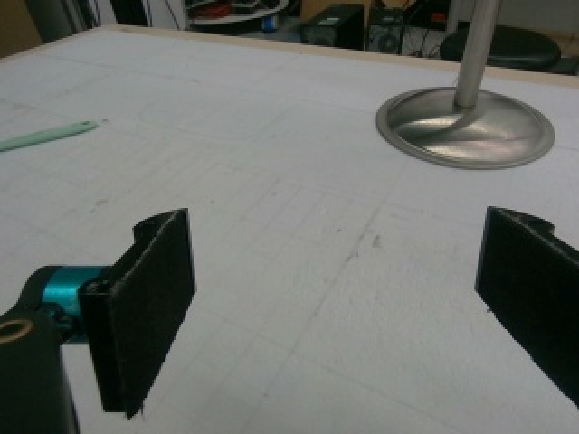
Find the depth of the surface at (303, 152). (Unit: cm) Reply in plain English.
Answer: Along the camera's viewing axis, the surface at (303, 152) is 32.5 centimeters out.
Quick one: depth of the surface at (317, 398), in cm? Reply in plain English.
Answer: The estimated depth of the surface at (317, 398) from the camera is 16.9 centimeters.
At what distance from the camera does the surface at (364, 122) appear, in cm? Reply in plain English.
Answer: The surface at (364, 122) sits 35.8 centimeters from the camera.
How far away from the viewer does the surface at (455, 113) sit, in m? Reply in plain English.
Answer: Relative to the camera, the surface at (455, 113) sits at a depth of 0.332 meters.
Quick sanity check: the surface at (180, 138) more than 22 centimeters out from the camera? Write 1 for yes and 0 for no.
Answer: 1
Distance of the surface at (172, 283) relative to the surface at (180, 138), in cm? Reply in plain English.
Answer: Going straight from the surface at (180, 138) to the surface at (172, 283) covers 29.2 centimeters.
